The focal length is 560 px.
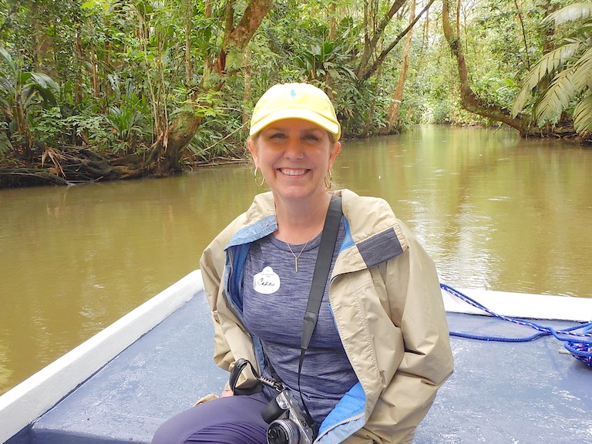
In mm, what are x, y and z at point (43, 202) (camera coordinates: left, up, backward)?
(3521, 274, -7733)

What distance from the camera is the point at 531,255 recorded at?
4716 millimetres

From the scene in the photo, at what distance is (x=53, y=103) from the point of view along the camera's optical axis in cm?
867

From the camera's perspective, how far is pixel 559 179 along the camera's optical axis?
28.2 ft

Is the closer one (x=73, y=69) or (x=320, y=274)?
(x=320, y=274)

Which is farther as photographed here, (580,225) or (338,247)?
(580,225)

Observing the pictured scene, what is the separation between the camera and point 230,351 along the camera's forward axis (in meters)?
1.52

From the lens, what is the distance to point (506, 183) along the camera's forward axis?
8.61m

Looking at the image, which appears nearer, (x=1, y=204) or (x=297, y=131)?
(x=297, y=131)

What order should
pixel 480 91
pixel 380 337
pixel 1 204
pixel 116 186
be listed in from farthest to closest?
pixel 480 91 > pixel 116 186 > pixel 1 204 > pixel 380 337

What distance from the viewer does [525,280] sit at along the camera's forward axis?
412cm

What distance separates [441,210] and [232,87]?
6.68 m

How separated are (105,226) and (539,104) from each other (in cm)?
1035

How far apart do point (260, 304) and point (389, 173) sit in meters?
9.17

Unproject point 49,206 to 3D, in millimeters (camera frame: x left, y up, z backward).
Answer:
(3282, 200, -7390)

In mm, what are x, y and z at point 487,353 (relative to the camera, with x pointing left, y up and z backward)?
(-684, -470, -1984)

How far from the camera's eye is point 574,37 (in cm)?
1348

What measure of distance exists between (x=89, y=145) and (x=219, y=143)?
3053 millimetres

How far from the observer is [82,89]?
33.5ft

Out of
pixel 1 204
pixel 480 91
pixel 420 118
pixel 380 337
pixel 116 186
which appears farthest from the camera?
pixel 420 118

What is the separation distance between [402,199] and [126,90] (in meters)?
6.04

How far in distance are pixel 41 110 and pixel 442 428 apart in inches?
353

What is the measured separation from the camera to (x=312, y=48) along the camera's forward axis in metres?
16.2
